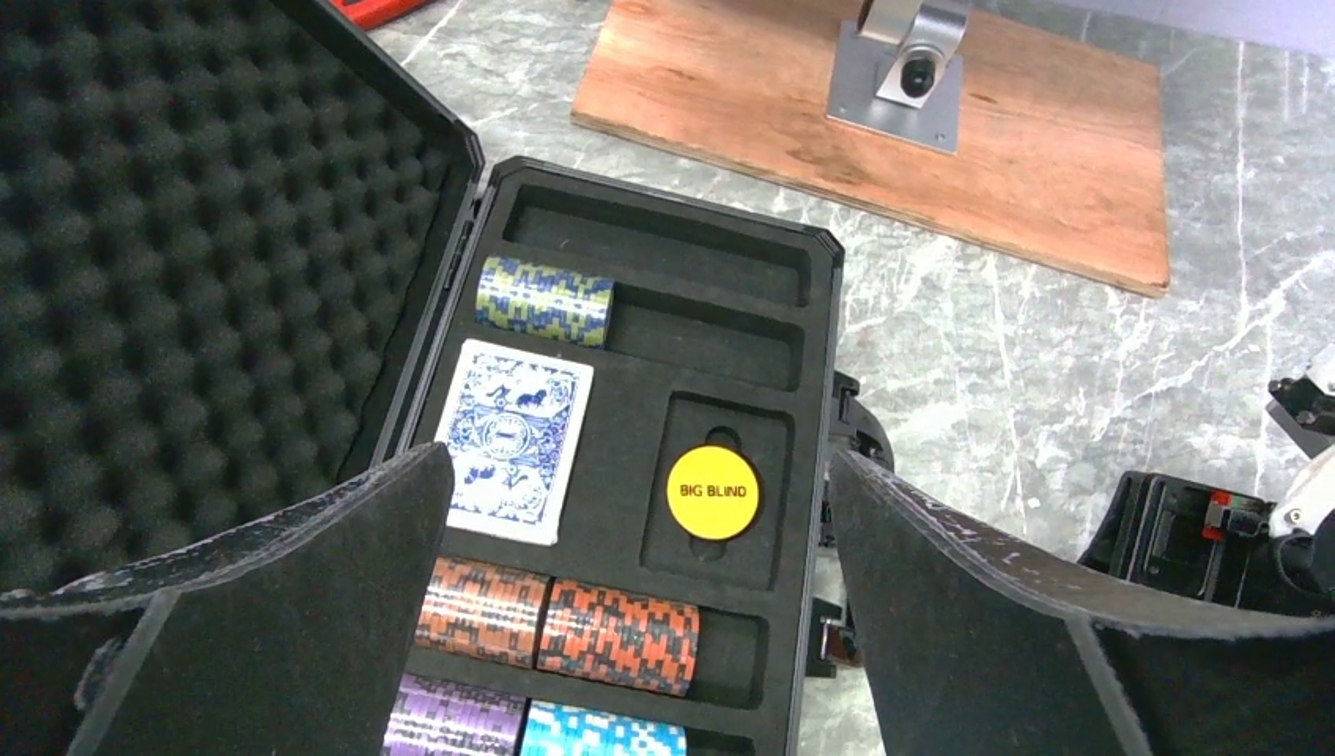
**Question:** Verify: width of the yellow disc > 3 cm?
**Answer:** yes

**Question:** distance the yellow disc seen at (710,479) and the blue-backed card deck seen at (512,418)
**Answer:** about 10.5 cm

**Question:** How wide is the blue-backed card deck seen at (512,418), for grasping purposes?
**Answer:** about 6.5 cm

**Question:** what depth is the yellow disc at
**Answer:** about 35.1 cm

